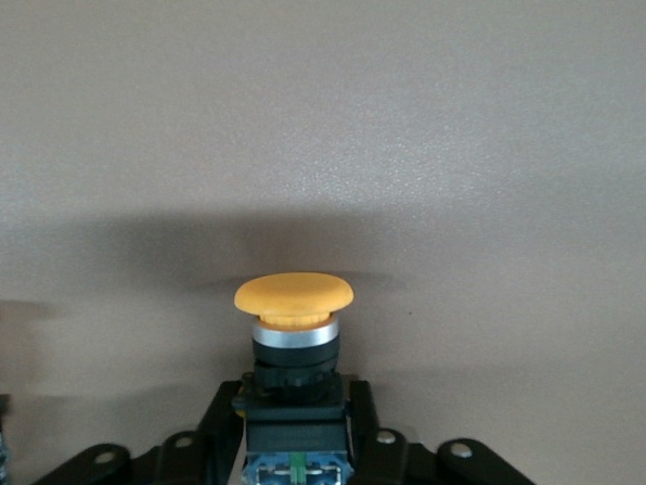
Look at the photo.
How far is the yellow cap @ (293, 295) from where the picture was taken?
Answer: approximately 5.5 inches
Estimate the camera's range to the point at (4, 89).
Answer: approximately 6.0 inches
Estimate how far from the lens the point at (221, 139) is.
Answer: approximately 6.2 inches
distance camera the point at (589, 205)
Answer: approximately 6.4 inches
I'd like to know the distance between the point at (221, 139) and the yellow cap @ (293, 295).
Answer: approximately 2.5 inches
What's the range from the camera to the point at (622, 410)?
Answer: approximately 6.7 inches
